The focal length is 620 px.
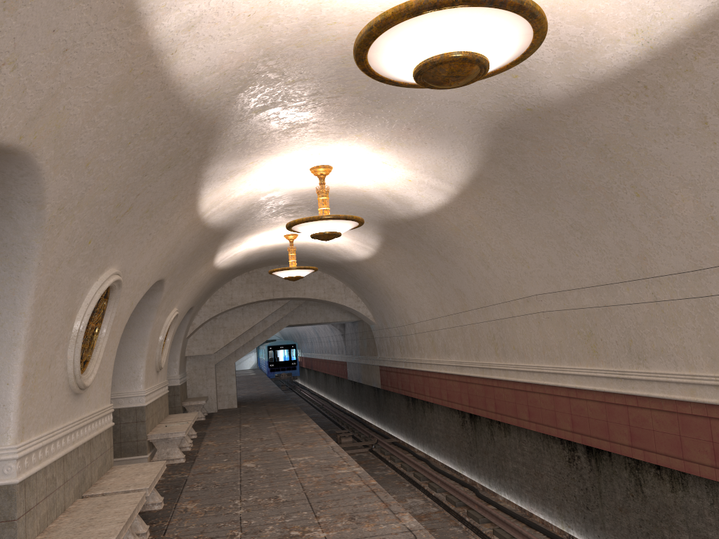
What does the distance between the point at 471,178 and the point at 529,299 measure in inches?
81.4

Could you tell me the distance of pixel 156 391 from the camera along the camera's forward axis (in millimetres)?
11591

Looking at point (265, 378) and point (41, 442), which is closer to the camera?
point (41, 442)

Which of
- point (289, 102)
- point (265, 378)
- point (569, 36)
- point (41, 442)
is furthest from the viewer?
point (265, 378)

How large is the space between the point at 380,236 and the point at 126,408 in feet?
17.1

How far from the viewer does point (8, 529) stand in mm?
4225

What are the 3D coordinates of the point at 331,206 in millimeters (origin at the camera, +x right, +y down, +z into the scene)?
(-458, -1038, 10290)

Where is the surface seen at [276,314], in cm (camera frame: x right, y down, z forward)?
(-252, 137, 1883)

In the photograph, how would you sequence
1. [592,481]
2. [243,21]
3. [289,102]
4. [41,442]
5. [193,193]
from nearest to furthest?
[243,21]
[41,442]
[289,102]
[193,193]
[592,481]

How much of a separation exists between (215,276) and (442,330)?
17.7 feet

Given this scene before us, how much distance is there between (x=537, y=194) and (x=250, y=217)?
4.95 meters

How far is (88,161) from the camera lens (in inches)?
157

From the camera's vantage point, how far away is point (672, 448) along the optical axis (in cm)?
601

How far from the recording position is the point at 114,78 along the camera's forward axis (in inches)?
137

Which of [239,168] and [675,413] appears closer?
[675,413]

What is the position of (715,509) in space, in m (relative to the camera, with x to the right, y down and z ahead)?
(3.22, 2.18, 5.64)

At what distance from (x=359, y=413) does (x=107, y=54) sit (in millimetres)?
20441

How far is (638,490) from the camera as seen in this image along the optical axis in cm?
672

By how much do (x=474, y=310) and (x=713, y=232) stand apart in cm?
558

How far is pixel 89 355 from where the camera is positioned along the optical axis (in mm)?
6239

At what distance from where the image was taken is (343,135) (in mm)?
6852

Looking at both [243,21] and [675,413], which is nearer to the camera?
[243,21]

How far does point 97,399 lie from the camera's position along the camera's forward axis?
6.81 metres
